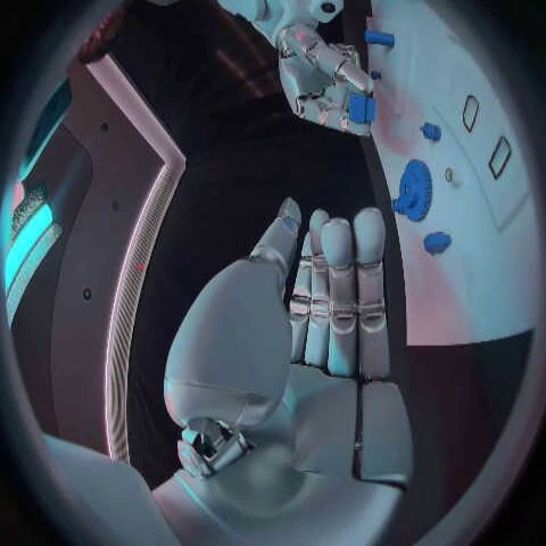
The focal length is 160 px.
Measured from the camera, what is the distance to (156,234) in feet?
3.282

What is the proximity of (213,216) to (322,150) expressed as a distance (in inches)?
25.93

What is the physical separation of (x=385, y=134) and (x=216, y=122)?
3.757 feet

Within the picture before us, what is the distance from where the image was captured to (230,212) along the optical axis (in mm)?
771

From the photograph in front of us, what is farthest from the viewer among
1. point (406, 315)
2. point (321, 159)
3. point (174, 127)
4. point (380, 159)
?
point (174, 127)

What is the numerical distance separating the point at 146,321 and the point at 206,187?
0.845 meters

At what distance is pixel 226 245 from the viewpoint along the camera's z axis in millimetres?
717

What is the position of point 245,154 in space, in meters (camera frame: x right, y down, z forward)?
(-0.204, -0.622, 0.879)

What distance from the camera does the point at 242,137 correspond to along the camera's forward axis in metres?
0.932

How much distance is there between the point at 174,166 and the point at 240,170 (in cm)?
78.1

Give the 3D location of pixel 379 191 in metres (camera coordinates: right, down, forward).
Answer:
(0.214, -0.136, 0.261)

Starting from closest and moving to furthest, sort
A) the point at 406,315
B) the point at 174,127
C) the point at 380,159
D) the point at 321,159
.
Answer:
the point at 406,315 → the point at 380,159 → the point at 321,159 → the point at 174,127

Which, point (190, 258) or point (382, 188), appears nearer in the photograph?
point (382, 188)

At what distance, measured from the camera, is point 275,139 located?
821 millimetres

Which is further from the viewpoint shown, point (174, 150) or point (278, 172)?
point (174, 150)

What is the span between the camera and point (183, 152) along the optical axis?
1.105 meters

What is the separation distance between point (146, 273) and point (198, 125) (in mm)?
1002

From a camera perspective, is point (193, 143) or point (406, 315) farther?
point (193, 143)

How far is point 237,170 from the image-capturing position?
85.6 cm

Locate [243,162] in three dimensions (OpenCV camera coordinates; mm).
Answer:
(-203, -556, 856)

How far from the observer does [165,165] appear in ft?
3.282

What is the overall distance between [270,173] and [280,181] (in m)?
0.088

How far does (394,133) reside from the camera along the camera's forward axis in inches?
6.16
